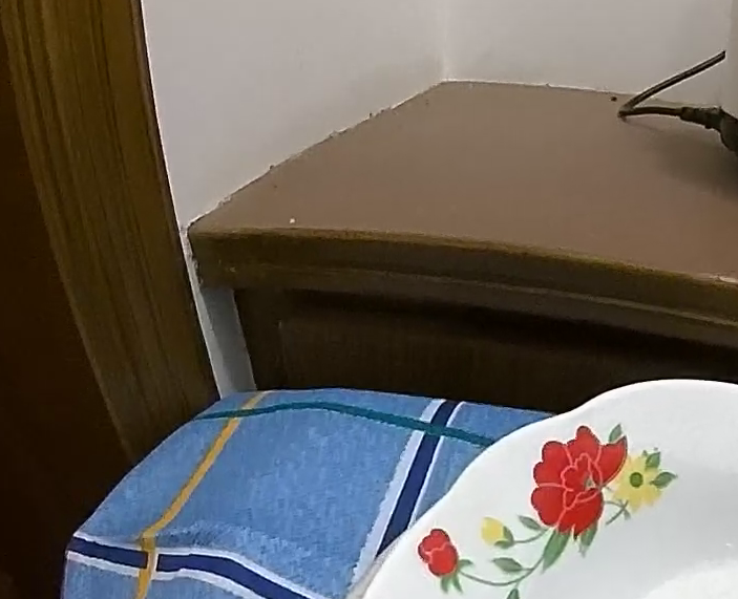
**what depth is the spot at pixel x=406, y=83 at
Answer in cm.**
48.1

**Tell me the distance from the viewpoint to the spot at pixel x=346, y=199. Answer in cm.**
28.0

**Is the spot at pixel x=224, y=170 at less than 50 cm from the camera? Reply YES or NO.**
YES

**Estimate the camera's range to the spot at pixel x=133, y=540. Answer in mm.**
191

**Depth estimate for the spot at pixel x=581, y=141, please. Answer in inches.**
12.9

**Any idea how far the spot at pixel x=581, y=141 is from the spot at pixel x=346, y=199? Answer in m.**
0.137

